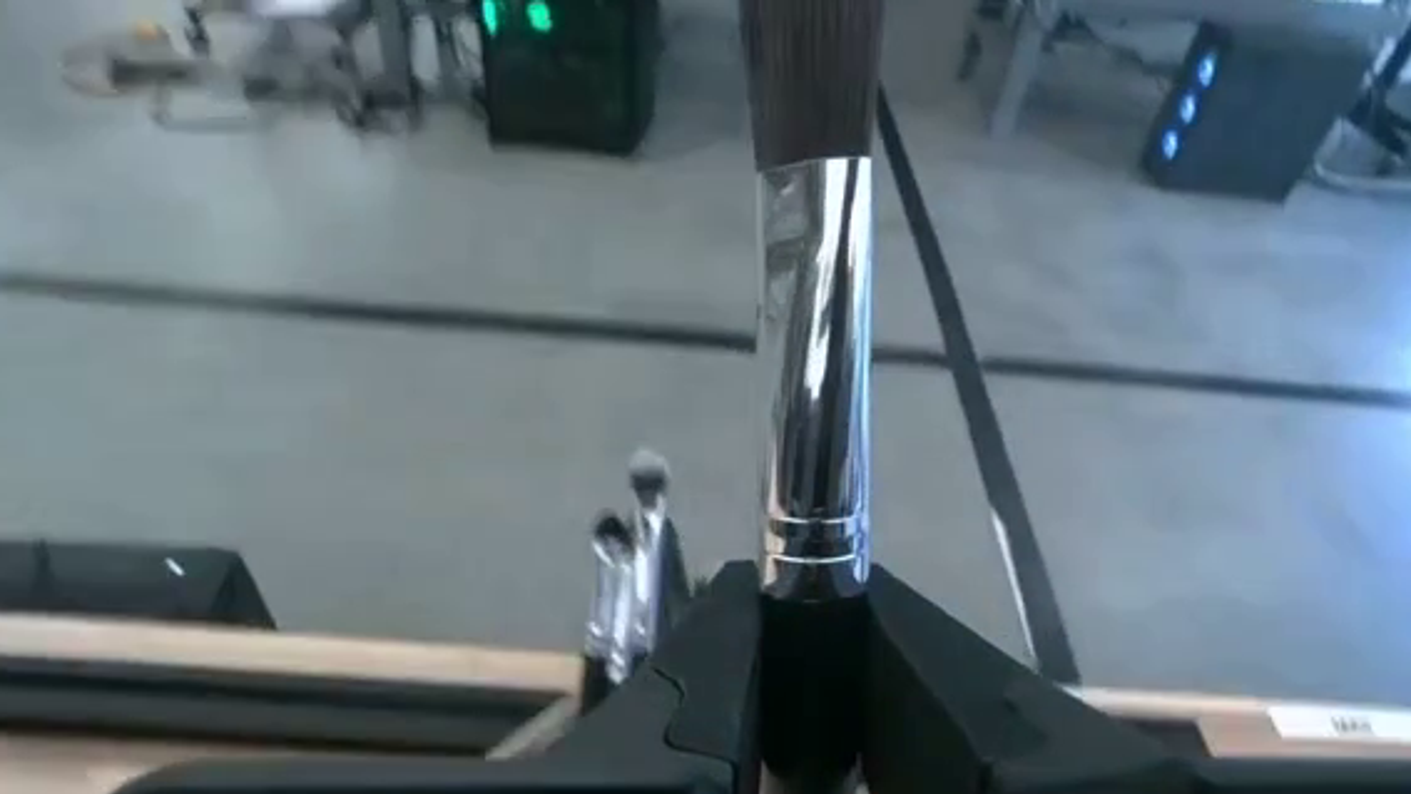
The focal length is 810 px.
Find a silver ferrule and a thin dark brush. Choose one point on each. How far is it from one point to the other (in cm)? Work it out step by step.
Silver ferrule: at (814, 195), depth ≈ 8.2 cm
Thin dark brush: at (810, 38), depth ≈ 7.7 cm
Offset across the image ≈ 1.4 cm
Depth offset = 8.2 - 7.7 = 0.5 cm
Distance = √(offset across the image² + depth offset²) = √(1.4² + 0.5²) = 1.5 cm
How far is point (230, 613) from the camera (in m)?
0.727
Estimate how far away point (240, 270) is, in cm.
189.1
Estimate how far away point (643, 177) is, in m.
2.421
